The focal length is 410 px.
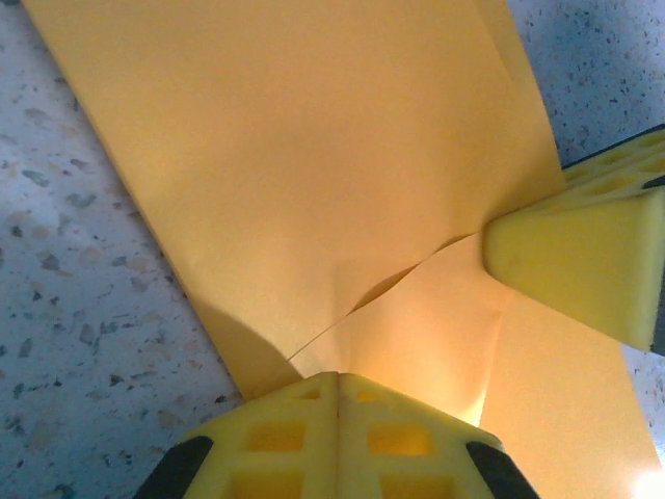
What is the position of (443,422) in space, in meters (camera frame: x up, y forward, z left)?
(-0.030, 0.068, -0.019)

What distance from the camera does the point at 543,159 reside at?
123 millimetres

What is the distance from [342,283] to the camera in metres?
0.096

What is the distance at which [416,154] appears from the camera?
10.6cm

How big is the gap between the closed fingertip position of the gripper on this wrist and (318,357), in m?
0.010

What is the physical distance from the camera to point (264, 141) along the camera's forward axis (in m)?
0.088

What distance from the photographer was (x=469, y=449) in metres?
0.061

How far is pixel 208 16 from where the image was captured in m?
0.083

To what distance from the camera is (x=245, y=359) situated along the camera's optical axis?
85 mm

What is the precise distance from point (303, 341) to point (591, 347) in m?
0.111

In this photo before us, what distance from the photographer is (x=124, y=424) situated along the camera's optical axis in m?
0.075

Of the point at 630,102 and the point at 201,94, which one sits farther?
the point at 630,102

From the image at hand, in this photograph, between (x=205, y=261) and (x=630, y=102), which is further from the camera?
(x=630, y=102)

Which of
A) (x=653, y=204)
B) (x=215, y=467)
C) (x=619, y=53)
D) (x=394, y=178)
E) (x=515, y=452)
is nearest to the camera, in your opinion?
(x=215, y=467)

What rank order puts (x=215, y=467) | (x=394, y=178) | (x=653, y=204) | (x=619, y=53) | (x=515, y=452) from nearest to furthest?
1. (x=215, y=467)
2. (x=653, y=204)
3. (x=394, y=178)
4. (x=515, y=452)
5. (x=619, y=53)

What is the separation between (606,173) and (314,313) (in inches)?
3.40

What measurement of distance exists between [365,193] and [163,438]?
6.8 centimetres

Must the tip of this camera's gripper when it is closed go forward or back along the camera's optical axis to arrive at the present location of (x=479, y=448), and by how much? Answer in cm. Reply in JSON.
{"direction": "back", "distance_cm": 3.2}

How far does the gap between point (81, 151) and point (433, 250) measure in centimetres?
8.3

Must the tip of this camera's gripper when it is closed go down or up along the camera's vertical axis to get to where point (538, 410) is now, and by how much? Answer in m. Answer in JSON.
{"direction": "down", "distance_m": 0.018}

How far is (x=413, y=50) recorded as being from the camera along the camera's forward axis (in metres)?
0.105

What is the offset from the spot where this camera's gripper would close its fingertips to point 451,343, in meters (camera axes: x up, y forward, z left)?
(0.008, 0.018, -0.031)

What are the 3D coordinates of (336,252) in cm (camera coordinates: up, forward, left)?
(-0.1, 9.6, -0.1)

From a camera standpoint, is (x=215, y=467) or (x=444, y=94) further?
(x=444, y=94)

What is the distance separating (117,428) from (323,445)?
1.60 inches

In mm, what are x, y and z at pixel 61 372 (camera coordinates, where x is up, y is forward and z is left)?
(-22, 71, 48)

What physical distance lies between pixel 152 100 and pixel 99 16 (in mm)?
17
